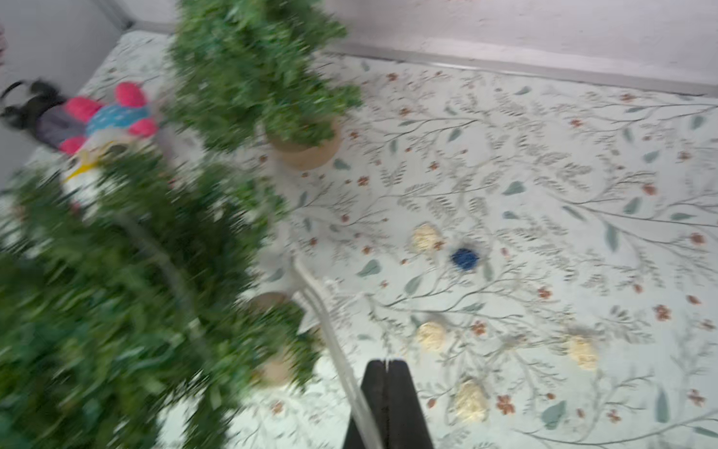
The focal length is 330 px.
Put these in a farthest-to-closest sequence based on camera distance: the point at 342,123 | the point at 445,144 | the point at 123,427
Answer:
the point at 342,123 → the point at 445,144 → the point at 123,427

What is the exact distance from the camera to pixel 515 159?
45.1 cm

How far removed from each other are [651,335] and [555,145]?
250 mm

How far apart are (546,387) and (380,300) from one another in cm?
20.7

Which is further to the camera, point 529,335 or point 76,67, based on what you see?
point 76,67

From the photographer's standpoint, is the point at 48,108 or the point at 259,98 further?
the point at 48,108

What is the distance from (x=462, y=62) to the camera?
1.745 feet

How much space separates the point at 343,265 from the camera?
45.0 centimetres

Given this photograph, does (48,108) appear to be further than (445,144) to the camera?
Yes

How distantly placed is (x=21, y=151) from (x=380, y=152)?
0.705 m

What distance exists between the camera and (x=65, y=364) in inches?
6.10

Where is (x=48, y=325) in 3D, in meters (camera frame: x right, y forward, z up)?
(-0.132, 0.155, -0.039)

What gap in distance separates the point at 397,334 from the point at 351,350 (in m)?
0.059

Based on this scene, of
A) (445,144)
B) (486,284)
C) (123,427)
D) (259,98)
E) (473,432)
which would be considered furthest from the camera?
(445,144)

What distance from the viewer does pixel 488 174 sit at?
45.3 cm

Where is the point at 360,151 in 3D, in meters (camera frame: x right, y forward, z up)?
(0.005, 0.508, 0.109)

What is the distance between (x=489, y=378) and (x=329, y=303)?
0.210m

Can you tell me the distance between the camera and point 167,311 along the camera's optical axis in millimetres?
174

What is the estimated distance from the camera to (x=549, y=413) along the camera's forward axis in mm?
350

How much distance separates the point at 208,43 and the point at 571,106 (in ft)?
1.616

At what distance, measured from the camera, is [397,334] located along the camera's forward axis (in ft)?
1.337

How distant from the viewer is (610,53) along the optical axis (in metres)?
0.467

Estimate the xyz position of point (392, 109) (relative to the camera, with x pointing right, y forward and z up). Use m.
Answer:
(0.058, 0.524, 0.179)
